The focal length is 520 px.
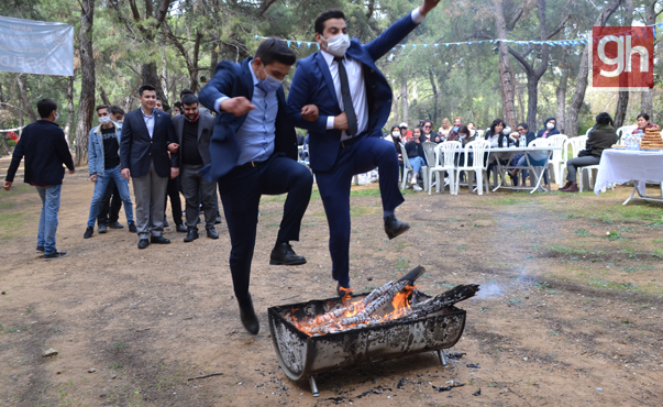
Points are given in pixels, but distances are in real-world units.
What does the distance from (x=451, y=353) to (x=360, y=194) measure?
370 inches

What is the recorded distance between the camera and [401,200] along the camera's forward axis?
3723 millimetres

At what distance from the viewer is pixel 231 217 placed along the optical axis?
11.7 ft

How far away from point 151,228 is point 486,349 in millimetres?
5738

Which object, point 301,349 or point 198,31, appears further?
point 198,31

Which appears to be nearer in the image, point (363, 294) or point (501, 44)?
point (363, 294)

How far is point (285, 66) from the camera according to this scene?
334 centimetres

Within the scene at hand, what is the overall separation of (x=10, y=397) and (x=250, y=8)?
1567cm

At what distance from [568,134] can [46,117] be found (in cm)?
1893

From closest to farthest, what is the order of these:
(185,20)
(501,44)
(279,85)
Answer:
(279,85) < (185,20) < (501,44)

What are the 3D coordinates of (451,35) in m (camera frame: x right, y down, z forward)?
(6.37, -8.92, 27.96)

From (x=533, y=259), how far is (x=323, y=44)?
12.1 ft

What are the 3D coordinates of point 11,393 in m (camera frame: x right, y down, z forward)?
(-1.98, 1.18, 3.21)

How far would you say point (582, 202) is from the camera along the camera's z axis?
9.74 m

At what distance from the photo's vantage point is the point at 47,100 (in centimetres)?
682

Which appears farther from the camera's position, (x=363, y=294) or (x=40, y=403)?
(x=363, y=294)

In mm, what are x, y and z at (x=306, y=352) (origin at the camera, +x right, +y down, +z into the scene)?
(-137, 806, 2822)

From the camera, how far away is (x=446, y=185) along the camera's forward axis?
1409 centimetres

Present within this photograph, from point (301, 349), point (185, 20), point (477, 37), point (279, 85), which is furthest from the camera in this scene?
point (477, 37)

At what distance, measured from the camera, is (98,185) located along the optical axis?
8241mm

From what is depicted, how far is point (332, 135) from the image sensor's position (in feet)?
12.1

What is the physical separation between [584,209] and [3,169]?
25.3 meters

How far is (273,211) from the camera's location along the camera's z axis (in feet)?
35.2
